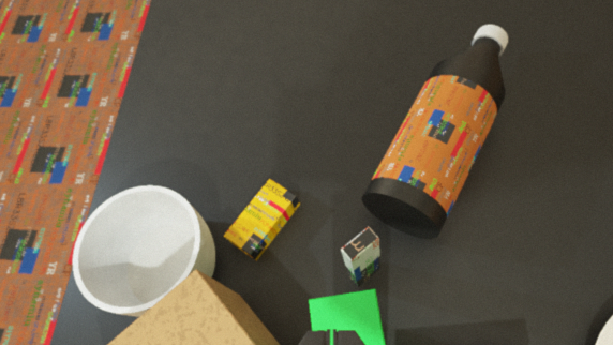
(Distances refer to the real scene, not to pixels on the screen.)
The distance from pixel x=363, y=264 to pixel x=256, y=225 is 0.111 meters.
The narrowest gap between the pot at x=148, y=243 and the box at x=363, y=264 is 0.114 meters.
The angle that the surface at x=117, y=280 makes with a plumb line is 15 degrees.
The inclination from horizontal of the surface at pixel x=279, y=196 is 0 degrees.
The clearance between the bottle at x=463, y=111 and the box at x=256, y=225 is 0.061 meters.
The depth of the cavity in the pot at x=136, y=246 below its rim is 0.057 meters.
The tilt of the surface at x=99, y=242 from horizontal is 86 degrees.
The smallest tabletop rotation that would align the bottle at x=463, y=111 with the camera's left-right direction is 60 degrees.
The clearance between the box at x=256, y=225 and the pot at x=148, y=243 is 0.010 meters.
